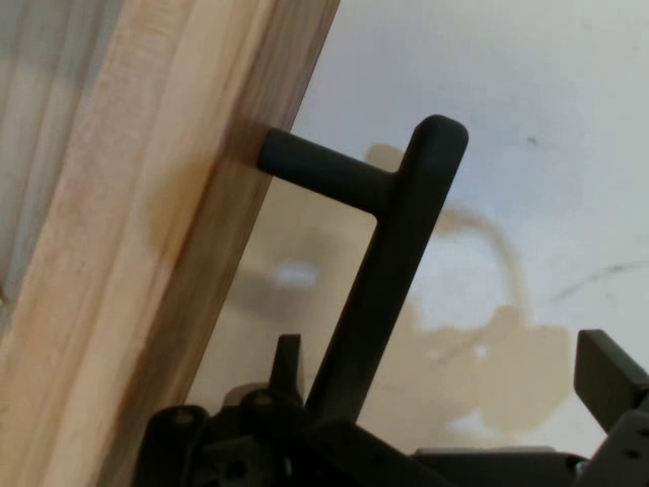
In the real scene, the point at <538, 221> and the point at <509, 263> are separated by 0.8 inches, point to point.
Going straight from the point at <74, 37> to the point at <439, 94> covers 5.9 inches.
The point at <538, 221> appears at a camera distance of 9.5 inches.
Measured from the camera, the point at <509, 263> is 9.6 inches away.
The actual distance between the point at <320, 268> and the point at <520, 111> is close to 3.9 inches.
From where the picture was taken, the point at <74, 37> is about 9.9 inches away.
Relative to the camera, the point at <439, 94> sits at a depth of 9.5 inches.
